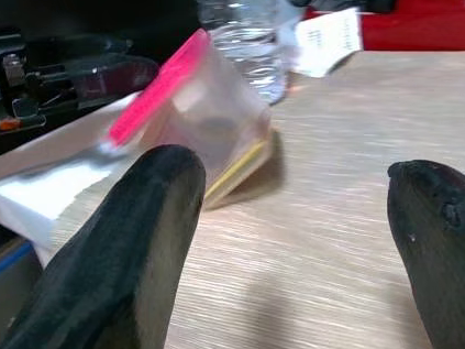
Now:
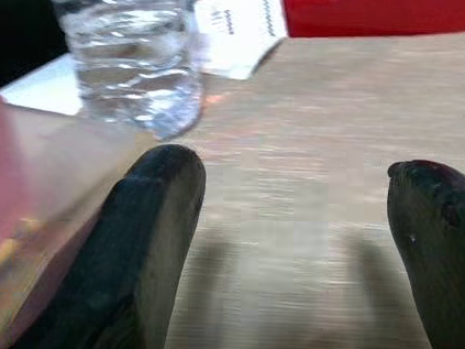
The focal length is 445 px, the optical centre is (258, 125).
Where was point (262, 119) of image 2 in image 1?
[324, 101]
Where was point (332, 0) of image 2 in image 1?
[396, 23]
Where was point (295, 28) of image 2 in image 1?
[368, 44]
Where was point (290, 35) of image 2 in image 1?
[364, 49]
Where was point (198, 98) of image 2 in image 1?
[283, 86]
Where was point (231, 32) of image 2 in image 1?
[319, 46]
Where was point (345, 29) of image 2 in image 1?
[407, 45]
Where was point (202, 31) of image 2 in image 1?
[300, 45]
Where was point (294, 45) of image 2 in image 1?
[364, 56]
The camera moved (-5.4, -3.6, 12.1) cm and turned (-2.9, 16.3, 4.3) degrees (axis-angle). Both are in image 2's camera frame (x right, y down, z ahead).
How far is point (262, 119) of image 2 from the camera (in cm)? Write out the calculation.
Same point in image 1: (324, 101)
Lens distortion: small
With the camera's turn undone = (324, 101) rotated by (2.9, -16.3, -4.3) degrees = (194, 78)
Disparity in x = 194 - 262 = -68 px
Pixels from centre = 194 - 258 = -64 px
Depth = (focal length * move right - pixels from centre * move ahead) / disparity = (445 * (-5.4) - (-64) * 12.1) / (-68) = (-2403 - (-774.4)) / (-68) = -1628.6 / (-68) = 23.9 cm
